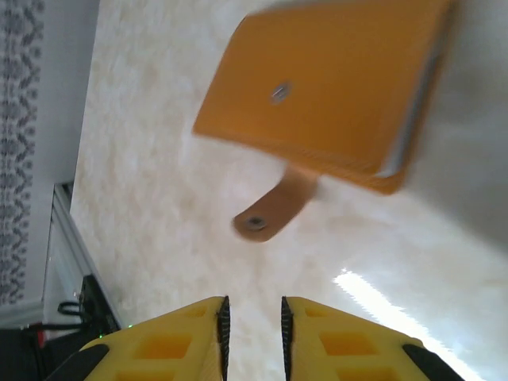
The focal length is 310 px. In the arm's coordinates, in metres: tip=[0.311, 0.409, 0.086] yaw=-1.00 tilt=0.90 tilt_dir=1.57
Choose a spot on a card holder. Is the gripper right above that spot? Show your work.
Card holder: at (317, 86)
Where the gripper would land: (369, 269)
Error right in the image ≈ -0.004 m
Error up in the image ≈ 0.076 m
Image right, in the arm's axes = (cos(yaw), sin(yaw)) = (cos(-1.00), sin(-1.00)) = (0.540, -0.841)
Image up, in the arm's axes = (-sin(yaw), cos(yaw)) = (0.841, 0.540)
Move = error right · image right + error up · image up = -0.004 · (0.540, -0.841) + 0.076 · (0.841, 0.540) = (0.062, 0.044) m
New position = tip + move = (0.311, 0.409) + (0.062, 0.044) = (0.373, 0.453) m
Length of the move = √(0.062² + 0.044²) = 0.076 m
Lined up (within 0.02 m)? 0.076 ≥ 0.02, so no
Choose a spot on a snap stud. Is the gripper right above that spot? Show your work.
Snap stud: at (278, 93)
Where the gripper would land: (369, 269)
Error right in the image ≈ -0.024 m
Error up in the image ≈ 0.078 m
Image right, in the arm's axes = (cos(yaw), sin(yaw)) = (cos(-1.00), sin(-1.00)) = (0.540, -0.841)
Image up, in the arm's axes = (-sin(yaw), cos(yaw)) = (0.841, 0.540)
Move = error right · image right + error up · image up = -0.024 · (0.540, -0.841) + 0.078 · (0.841, 0.540) = (0.053, 0.062) m
New position = tip + move = (0.311, 0.409) + (0.053, 0.062) = (0.364, 0.471) m
Length of the move = √(0.053² + 0.062²) = 0.082 m
Lined up (within 0.02 m)? 0.082 ≥ 0.02, so no
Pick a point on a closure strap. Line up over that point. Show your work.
Closure strap: at (278, 207)
Where the gripper would land: (369, 269)
Error right in the image ≈ -0.038 m
Error up in the image ≈ 0.028 m
Image right, in the arm's axes = (cos(yaw), sin(yaw)) = (cos(-1.00), sin(-1.00)) = (0.540, -0.841)
Image up, in the arm's axes = (-sin(yaw), cos(yaw)) = (0.841, 0.540)
Move = error right · image right + error up · image up = -0.038 · (0.540, -0.841) + 0.028 · (0.841, 0.540) = (0.003, 0.047) m
New position = tip + move = (0.311, 0.409) + (0.003, 0.047) = (0.314, 0.456) m
Length of the move = √(0.003² + 0.047²) = 0.047 m
Lined up before the move (within 0.02 m)? 0.047 ≥ 0.02, so no
